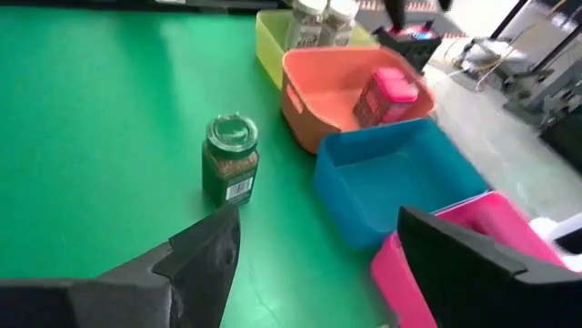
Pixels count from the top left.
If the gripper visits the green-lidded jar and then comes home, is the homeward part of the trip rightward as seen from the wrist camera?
yes
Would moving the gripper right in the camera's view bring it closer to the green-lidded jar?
no
